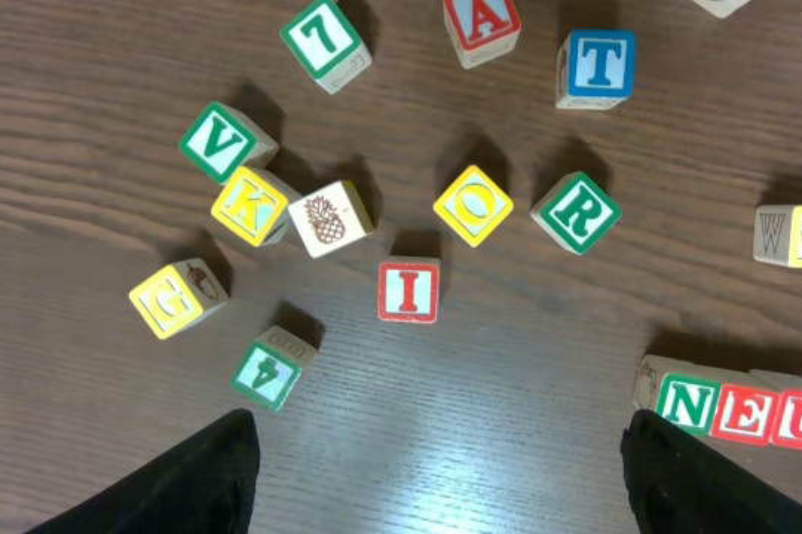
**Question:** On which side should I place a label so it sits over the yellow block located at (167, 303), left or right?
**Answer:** Left

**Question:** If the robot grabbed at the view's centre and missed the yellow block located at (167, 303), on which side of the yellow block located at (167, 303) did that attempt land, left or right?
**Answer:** Right

